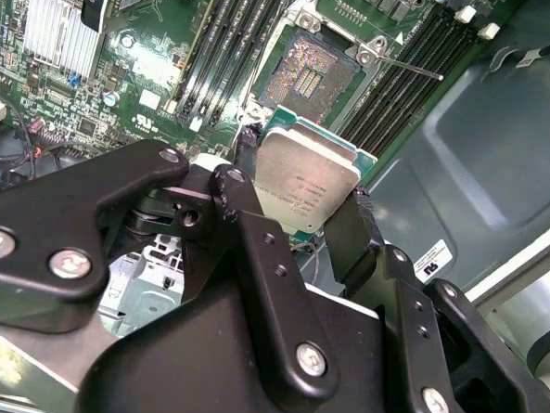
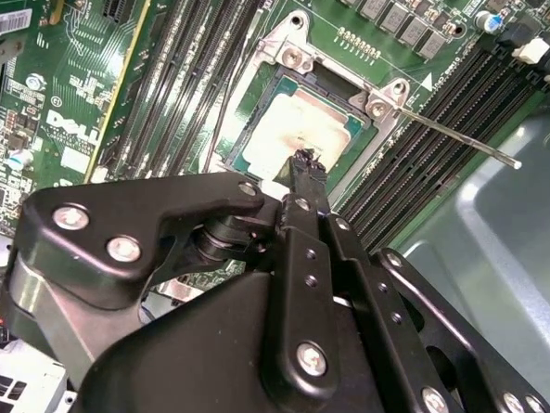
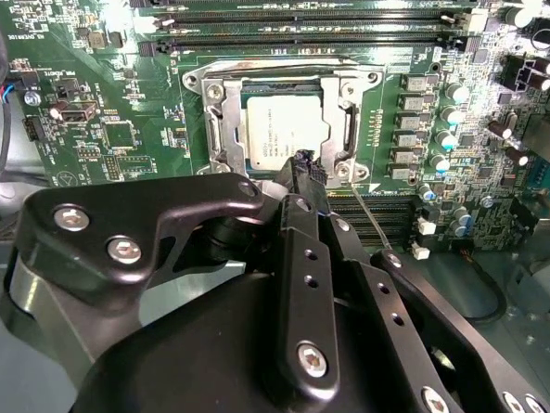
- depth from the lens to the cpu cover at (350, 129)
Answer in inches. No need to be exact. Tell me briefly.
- Roughly 8in from the viewpoint.
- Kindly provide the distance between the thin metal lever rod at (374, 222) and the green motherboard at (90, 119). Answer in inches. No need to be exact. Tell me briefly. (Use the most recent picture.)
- Around 7in.
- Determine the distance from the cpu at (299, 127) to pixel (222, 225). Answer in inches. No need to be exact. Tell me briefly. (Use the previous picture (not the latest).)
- Somewhere around 3in.
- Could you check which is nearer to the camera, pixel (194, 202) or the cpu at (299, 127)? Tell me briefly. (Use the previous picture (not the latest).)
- Pixel (194, 202) is nearer the lens.
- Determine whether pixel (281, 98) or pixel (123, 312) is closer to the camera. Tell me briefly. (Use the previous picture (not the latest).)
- It looks like pixel (123, 312) is nearer.
